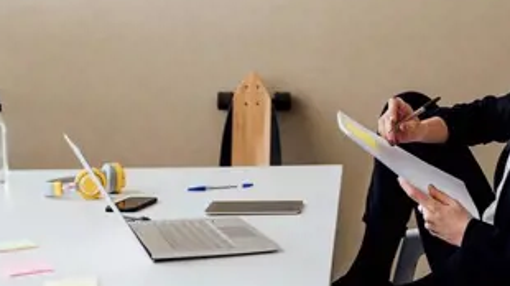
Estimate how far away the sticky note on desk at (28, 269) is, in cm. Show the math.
Endpoints: (4, 271), (51, 265)
Real size: about 6.9 cm
Size in pixels = sqrt((51 - 4)^2 + (271 - 265)^2) = 47 px
Focal length: about 980 px
Distance from the camera = focal length * real size / size in pixels = 980 * 6.9 / 47 = 143.9 cm
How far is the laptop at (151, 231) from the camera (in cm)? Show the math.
Endpoints: (68, 145), (279, 247)
Real size: about 38.3 cm
Size in pixels = sqrt((279 - 68)^2 + (247 - 145)^2) = 234 px
Distance from the camera = focal length * real size / size in pixels = 980 * 38.3 / 234 = 160.4 cm
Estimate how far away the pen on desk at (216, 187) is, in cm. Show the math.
Endpoints: (186, 189), (254, 184)
Real size: about 15.4 cm
Size in pixels = sqrt((254 - 186)^2 + (189 - 184)^2) = 68 px
Distance from the camera = focal length * real size / size in pixels = 980 * 15.4 / 68 = 221.9 cm
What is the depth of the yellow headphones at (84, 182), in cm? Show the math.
Endpoints: (49, 195), (126, 178)
Real size: about 17.1 cm
Size in pixels = sqrt((126 - 49)^2 + (195 - 178)^2) = 79 px
Distance from the camera = focal length * real size / size in pixels = 980 * 17.1 / 79 = 212.1 cm
